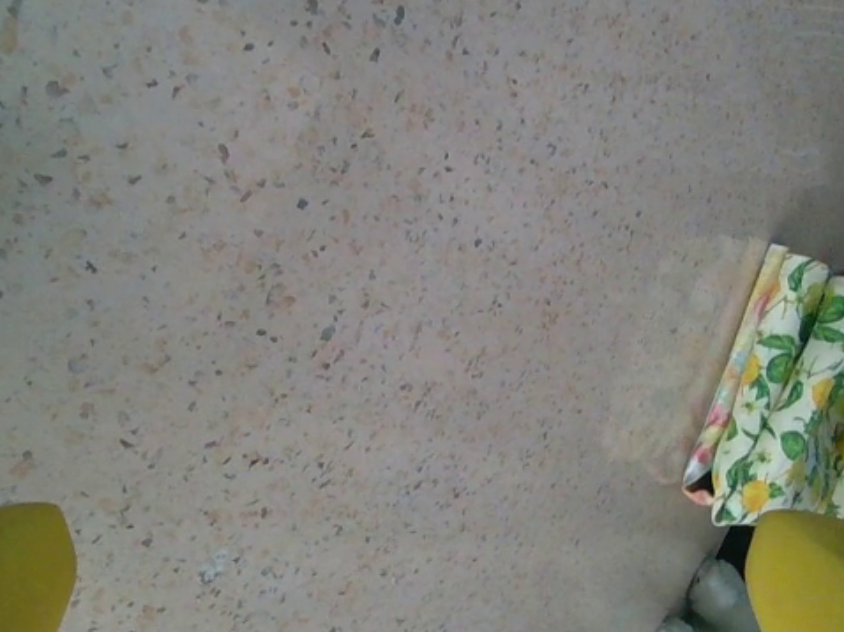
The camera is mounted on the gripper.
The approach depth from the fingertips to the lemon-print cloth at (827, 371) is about 29.9 cm.
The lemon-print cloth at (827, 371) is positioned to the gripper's right.
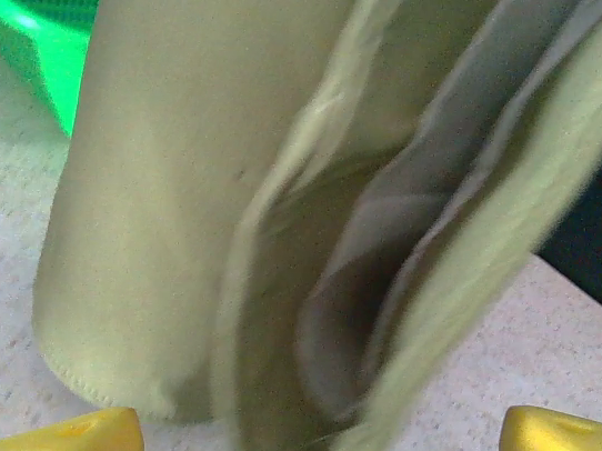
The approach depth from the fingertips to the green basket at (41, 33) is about 21.0 cm.
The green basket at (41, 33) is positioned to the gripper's left.
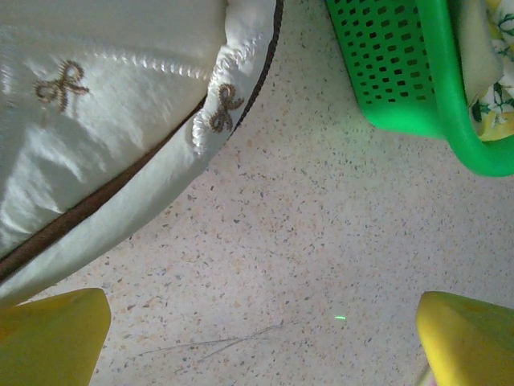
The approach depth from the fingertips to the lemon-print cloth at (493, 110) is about 12.0 cm.
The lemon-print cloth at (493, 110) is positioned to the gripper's right.
